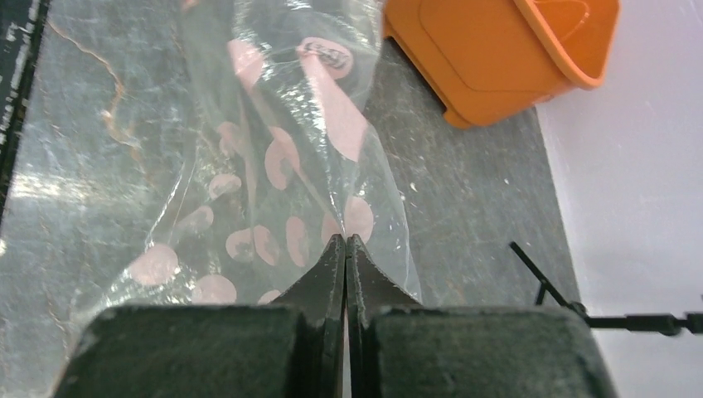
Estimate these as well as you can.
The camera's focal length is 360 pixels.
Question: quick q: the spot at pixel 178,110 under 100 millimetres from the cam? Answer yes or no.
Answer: no

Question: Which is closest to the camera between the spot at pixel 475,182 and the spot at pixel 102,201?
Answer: the spot at pixel 102,201

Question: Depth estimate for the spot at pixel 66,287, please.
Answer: 223 millimetres

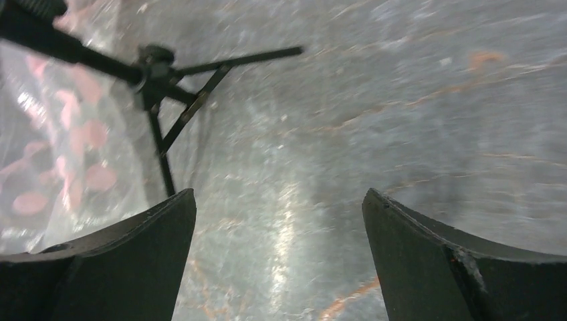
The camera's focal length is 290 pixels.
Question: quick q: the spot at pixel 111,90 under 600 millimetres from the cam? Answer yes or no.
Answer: yes

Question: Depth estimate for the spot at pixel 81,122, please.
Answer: 346 millimetres

